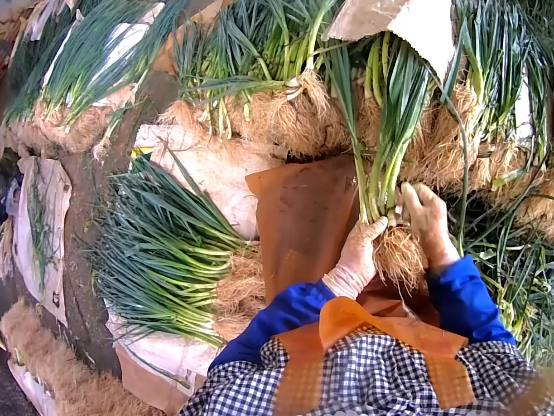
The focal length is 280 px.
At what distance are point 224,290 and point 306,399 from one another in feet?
1.952

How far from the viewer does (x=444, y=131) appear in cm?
46.3

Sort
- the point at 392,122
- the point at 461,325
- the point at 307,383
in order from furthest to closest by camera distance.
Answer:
the point at 392,122 → the point at 461,325 → the point at 307,383

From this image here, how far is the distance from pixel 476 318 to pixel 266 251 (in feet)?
1.401

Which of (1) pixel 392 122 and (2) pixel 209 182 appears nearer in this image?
(1) pixel 392 122

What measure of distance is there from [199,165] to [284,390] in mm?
893

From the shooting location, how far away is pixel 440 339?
0.275 m

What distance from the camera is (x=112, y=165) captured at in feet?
4.024

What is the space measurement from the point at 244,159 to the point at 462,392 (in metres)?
0.867

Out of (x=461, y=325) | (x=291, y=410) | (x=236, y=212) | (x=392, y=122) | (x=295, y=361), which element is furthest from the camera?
(x=236, y=212)

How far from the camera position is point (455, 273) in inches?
14.53

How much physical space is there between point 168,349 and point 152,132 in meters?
0.904

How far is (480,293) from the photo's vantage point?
1.150ft

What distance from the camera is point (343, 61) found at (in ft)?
1.602

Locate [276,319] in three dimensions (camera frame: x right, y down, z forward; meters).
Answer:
(-0.006, 0.175, 0.418)

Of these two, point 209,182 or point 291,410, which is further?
point 209,182

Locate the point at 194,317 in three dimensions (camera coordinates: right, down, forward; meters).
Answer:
(-0.271, 0.333, 0.795)

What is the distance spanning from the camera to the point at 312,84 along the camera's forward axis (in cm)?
48.9

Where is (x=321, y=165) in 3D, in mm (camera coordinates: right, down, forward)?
(89, -87, 559)

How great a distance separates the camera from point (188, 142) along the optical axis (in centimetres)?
103.8

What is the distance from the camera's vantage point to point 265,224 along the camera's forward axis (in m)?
0.607

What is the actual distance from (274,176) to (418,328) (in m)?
0.414

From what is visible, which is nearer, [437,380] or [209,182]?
[437,380]
